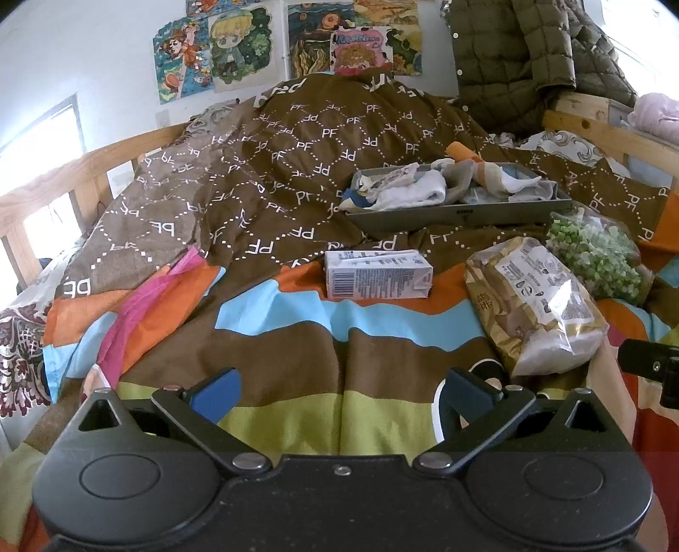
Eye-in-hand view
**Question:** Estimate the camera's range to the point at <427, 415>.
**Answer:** About 186 mm

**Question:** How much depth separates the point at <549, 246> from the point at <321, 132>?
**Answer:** About 300 mm

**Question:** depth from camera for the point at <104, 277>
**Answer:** About 240 mm

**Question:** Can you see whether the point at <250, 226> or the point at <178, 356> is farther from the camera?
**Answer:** The point at <250, 226>

